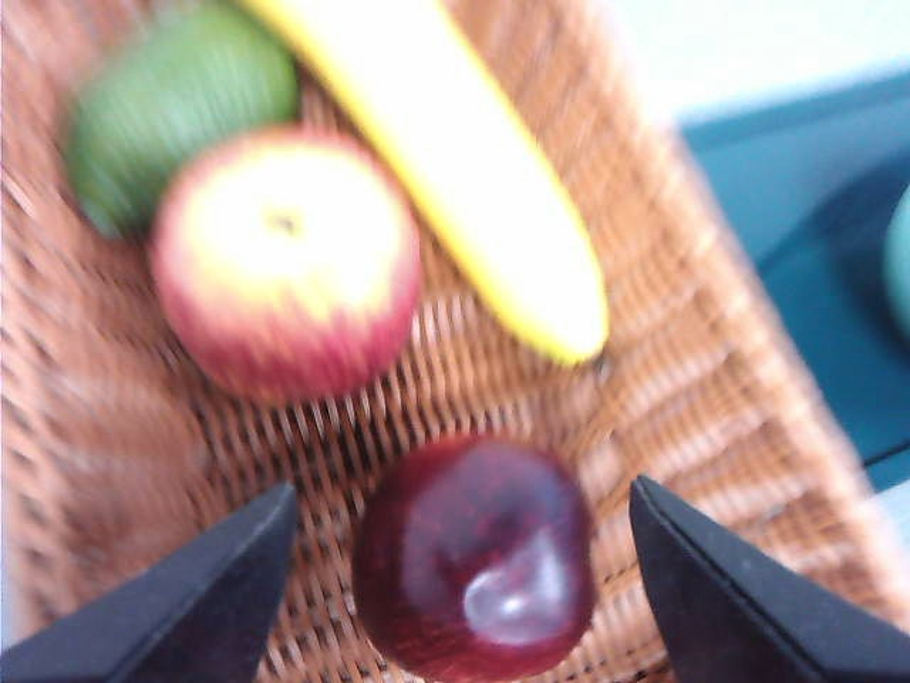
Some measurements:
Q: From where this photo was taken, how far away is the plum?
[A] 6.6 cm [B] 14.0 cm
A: B
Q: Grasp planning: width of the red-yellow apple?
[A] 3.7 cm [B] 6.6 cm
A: B
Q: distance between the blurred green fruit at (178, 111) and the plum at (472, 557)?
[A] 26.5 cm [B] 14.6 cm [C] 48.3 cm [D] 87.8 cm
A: B
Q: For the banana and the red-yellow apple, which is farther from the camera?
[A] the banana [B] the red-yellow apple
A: A
